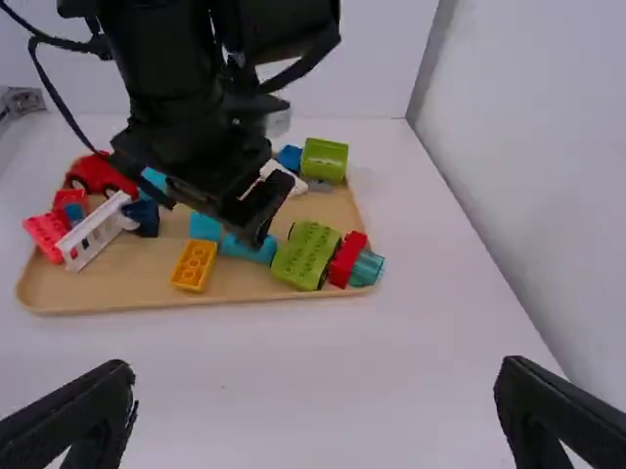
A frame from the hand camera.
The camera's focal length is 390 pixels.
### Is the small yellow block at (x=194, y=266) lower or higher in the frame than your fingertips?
Higher.

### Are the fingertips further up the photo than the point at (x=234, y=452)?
Yes.

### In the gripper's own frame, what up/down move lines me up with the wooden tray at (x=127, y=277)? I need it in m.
0.145 m down.

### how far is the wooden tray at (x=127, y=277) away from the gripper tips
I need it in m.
0.376 m.

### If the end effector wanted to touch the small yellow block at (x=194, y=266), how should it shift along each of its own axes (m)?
0.132 m to the left, then 0.136 m down, then 0.291 m forward.

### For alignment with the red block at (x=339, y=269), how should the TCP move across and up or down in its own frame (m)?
0.026 m to the right, then 0.140 m down.

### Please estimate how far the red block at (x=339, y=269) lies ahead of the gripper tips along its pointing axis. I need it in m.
0.293 m.

